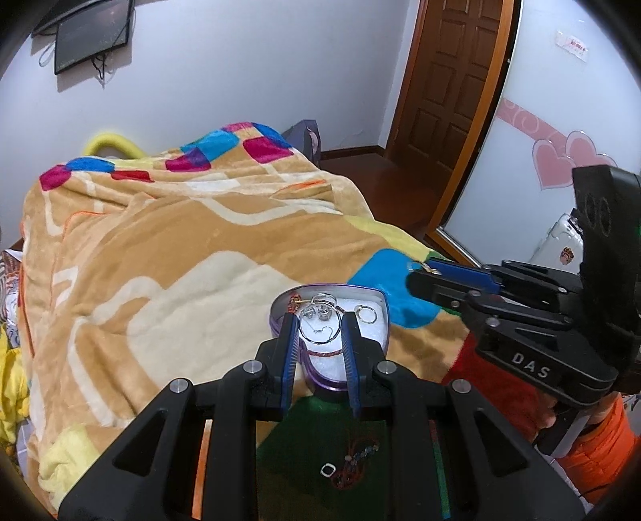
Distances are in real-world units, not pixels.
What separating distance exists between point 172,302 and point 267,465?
0.17m

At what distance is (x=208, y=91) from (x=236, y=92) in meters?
0.15

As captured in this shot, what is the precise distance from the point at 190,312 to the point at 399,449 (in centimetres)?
21.5

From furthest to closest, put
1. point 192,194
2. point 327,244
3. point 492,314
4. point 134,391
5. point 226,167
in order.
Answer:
point 226,167 → point 192,194 → point 327,244 → point 134,391 → point 492,314

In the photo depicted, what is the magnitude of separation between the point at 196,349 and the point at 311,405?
4.25 inches

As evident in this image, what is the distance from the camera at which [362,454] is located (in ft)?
0.44

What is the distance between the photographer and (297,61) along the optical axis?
108.7 centimetres

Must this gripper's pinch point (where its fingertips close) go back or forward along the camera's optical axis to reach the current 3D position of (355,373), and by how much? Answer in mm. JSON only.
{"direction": "back", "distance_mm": 53}

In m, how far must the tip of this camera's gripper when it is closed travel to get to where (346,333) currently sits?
0.03

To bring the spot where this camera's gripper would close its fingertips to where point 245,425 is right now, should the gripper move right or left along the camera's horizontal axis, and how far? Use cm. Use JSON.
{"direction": "left", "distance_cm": 2.0}

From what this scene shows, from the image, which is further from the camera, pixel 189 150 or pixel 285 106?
pixel 285 106

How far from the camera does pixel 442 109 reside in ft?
4.54

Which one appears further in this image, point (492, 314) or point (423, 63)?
point (423, 63)

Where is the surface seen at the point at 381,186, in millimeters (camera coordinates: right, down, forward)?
(426, -507, 1650)

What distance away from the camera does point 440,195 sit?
1694mm

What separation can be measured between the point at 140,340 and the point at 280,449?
0.15 meters

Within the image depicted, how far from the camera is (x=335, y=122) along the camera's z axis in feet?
5.24

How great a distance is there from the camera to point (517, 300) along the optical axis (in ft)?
0.42

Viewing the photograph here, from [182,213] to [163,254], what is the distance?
0.06 m

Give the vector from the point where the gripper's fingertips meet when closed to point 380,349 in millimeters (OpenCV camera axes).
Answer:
(24, 2, -39)

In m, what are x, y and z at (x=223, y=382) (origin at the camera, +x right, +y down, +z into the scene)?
(-0.032, 0.040, 0.068)

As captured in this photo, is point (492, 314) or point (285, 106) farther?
point (285, 106)

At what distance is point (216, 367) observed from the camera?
175 mm

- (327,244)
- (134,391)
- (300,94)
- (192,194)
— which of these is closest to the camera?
(134,391)

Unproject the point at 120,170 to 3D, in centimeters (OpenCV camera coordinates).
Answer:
(-48.6, -21.4, 42.2)

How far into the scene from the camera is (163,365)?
0.16 metres

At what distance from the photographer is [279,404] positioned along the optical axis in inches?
2.60
